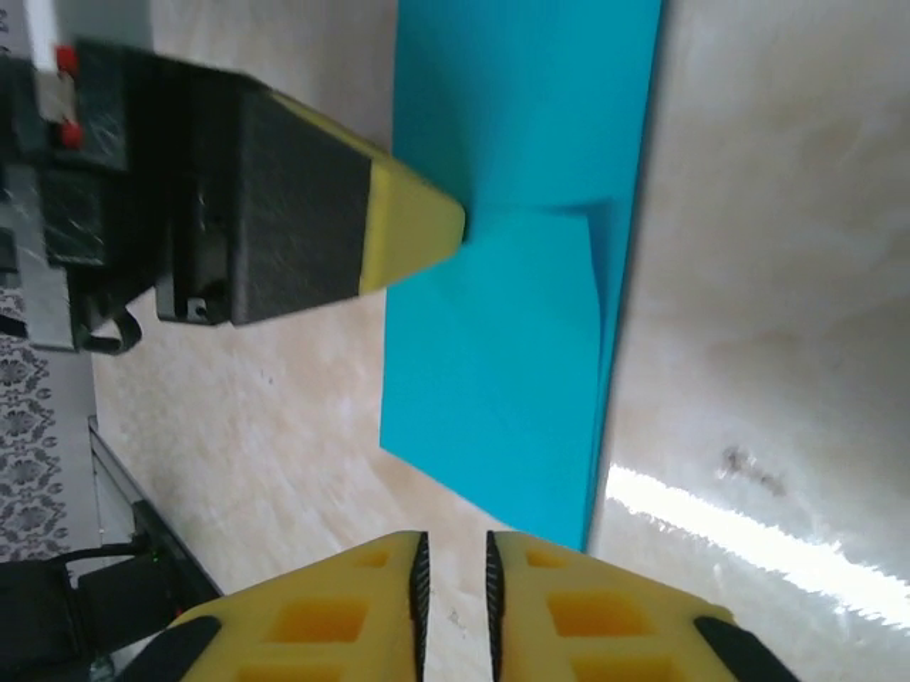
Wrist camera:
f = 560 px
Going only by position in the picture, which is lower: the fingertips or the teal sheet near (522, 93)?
In the picture, the fingertips appear lower than the teal sheet near (522, 93).

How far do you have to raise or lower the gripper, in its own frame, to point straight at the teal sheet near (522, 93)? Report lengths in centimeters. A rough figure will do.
It's 7 centimeters up.

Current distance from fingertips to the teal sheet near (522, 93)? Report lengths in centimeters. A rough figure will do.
Distance is 12 centimeters.

